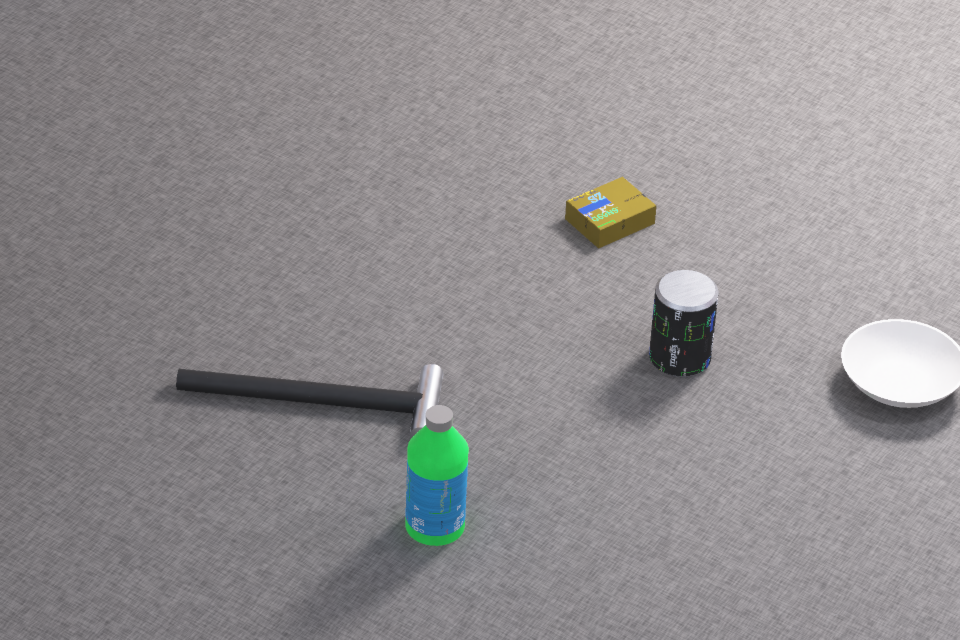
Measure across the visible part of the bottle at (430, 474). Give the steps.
Real size ≈ 6.5 cm
Edge pixels: (407, 474), (466, 476)
Size in pixels = √((466 − 407)² + (476 − 474)²) = 59 px
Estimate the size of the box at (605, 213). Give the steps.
Real size ≈ 9.6 cm
Edge pixels: (575, 227), (645, 197)
Size in pixels = √((645 − 575)² + (227 − 197)²) = 76 px
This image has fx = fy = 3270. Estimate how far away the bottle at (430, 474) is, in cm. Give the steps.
Distance from the camera = focal length × real size ÷ size in pixels = 3270 × 6.5 ÷ 59 = 360.3 cm
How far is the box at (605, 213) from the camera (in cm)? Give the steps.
Distance from the camera = focal length × real size ÷ size in pixels = 3270 × 9.6 ÷ 76 = 413.1 cm
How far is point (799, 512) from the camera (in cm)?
370.0
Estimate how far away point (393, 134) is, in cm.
419.9
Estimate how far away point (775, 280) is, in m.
4.007
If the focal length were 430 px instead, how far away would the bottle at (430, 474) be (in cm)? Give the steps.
Distance from the camera = focal length × real size ÷ size in pixels = 430 × 6.5 ÷ 59 = 47.4 cm
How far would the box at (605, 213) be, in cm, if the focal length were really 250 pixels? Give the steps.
Distance from the camera = focal length × real size ÷ size in pixels = 250 × 9.6 ÷ 76 = 31.6 cm
